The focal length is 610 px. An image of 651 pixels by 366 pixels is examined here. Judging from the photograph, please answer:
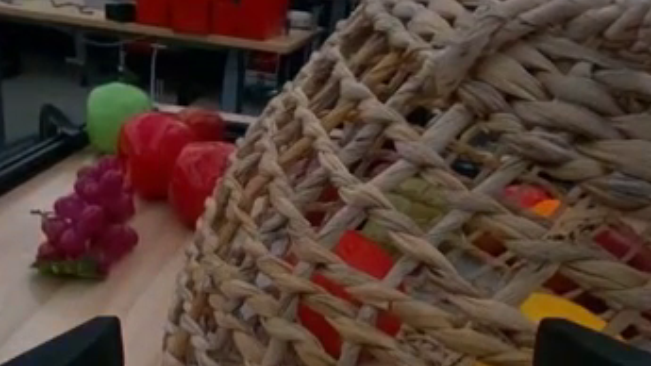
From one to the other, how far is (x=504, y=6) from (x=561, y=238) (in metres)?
0.060

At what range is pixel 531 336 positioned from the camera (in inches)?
5.54

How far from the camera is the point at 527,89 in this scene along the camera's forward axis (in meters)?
0.152

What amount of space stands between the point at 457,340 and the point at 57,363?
0.322 feet

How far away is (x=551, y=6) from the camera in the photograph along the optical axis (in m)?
0.155

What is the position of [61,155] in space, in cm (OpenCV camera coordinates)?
(-29.4, -3.0, 66.4)

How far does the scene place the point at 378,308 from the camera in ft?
0.532

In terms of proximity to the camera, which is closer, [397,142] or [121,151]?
[397,142]

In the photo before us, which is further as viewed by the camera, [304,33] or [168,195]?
[304,33]

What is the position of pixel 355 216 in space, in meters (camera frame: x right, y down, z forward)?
(0.008, 0.009, 0.168)

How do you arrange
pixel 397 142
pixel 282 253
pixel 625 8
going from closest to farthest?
pixel 625 8, pixel 397 142, pixel 282 253

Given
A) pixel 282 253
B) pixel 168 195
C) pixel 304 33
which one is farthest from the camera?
pixel 304 33

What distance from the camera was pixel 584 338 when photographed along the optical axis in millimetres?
97

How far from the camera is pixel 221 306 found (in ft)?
0.681

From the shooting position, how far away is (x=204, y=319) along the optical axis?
224 millimetres

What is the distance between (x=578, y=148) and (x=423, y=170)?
0.037 metres

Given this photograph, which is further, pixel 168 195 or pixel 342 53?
pixel 168 195

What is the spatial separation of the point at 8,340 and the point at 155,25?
204.6cm

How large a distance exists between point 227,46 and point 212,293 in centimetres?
201.7

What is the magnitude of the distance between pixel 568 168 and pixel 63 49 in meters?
4.933

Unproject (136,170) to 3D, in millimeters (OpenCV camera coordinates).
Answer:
(-181, -11, 577)

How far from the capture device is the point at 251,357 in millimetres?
194

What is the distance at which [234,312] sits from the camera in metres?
0.205
